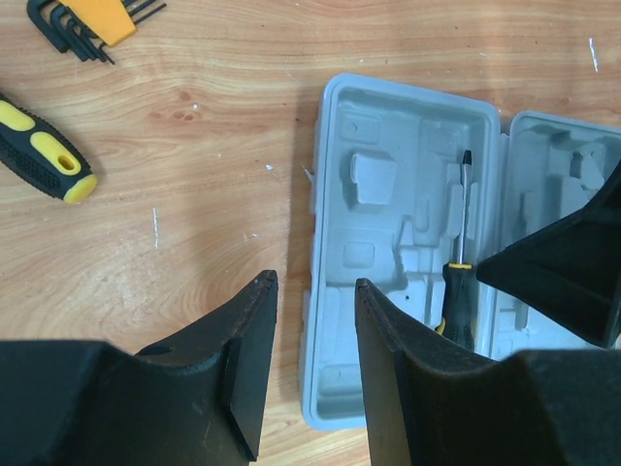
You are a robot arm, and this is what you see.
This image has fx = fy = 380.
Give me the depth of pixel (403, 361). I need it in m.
Maybe 0.069 metres.
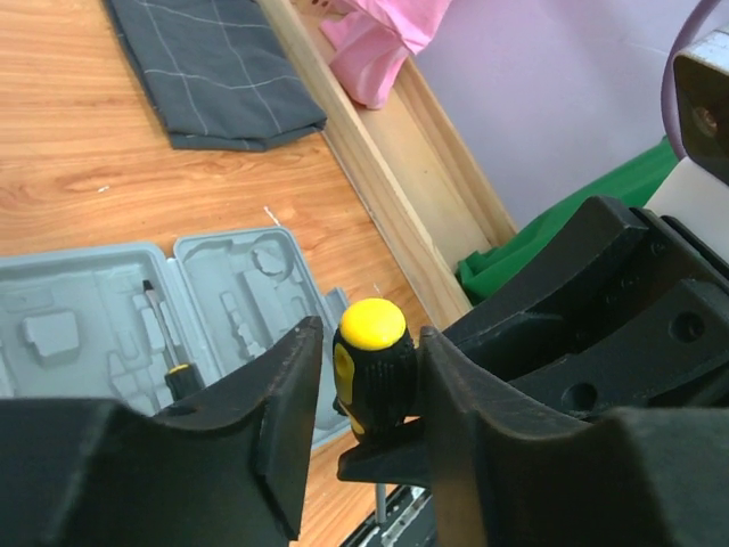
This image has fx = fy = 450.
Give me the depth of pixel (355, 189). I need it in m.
Maybe 0.571 metres.
